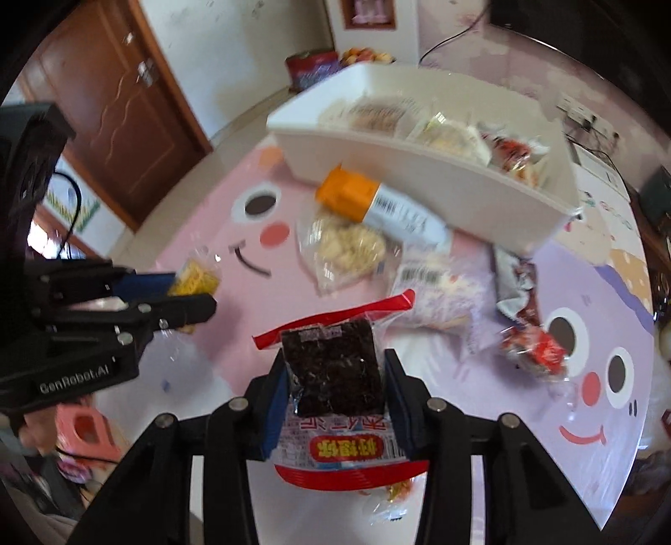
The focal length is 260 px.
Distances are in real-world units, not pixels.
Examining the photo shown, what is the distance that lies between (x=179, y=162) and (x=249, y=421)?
89.21 inches

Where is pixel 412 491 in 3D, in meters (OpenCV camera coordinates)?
(0.056, 0.150, 0.139)

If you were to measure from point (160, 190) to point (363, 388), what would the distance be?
2.190m

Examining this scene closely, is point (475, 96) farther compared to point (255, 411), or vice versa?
point (475, 96)

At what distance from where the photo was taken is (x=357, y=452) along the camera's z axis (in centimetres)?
8.0

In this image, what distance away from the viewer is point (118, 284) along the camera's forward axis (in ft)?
0.368

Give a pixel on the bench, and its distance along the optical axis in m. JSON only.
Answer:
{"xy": [201, 235], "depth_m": 0.287}

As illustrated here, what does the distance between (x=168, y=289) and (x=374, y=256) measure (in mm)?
156

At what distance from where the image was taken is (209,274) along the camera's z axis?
0.446 ft

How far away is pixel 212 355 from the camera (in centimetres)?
21.3

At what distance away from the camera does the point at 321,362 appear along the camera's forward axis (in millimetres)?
102

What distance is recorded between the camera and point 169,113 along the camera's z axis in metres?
1.298

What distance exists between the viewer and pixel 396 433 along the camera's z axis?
78 millimetres

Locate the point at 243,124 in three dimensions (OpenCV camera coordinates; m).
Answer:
(-0.804, -1.426, 1.791)

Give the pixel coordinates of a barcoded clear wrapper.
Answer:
(436, 289)

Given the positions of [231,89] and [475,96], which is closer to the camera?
[475,96]

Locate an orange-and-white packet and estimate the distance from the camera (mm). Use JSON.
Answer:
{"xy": [378, 206], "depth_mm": 201}

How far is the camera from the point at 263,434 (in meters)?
0.065

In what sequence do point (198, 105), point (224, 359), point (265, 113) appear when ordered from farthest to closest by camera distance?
point (265, 113), point (198, 105), point (224, 359)

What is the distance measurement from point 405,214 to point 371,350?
0.471 feet

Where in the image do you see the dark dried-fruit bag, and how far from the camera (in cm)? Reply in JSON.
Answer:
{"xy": [334, 373], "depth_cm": 9.9}

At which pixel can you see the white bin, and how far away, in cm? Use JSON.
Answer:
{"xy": [440, 185], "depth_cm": 18.9}
